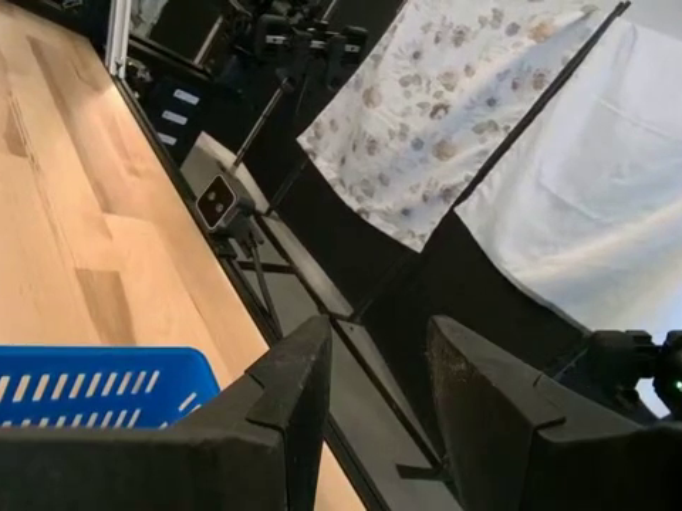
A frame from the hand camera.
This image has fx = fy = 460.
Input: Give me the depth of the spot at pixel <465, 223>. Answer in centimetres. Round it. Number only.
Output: 232
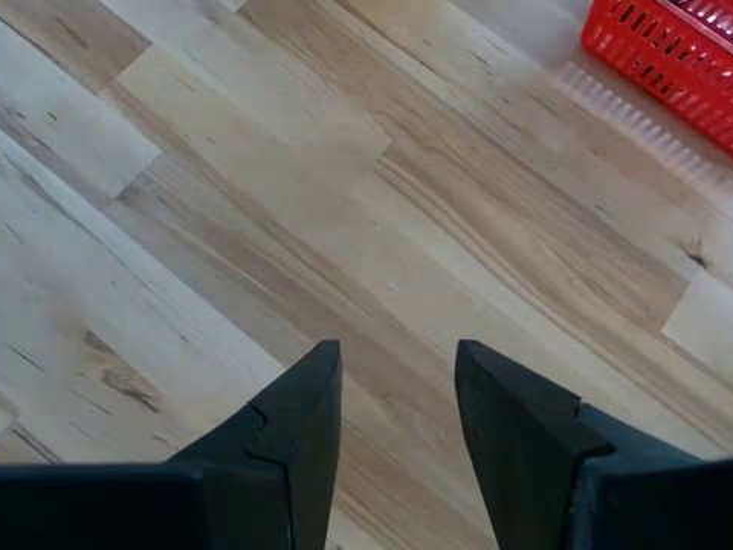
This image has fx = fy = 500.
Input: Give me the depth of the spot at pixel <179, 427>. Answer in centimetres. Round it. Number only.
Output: 22
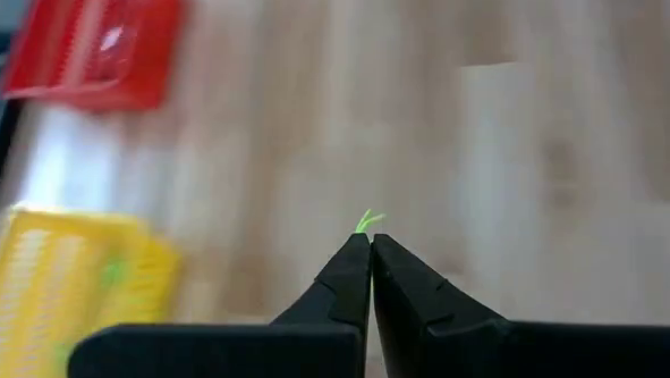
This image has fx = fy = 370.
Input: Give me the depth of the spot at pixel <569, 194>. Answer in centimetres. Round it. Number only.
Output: 22
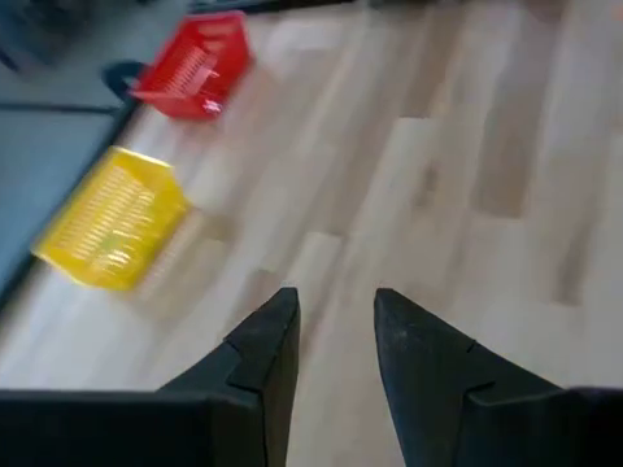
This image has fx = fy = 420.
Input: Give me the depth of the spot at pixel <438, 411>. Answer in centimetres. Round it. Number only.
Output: 7
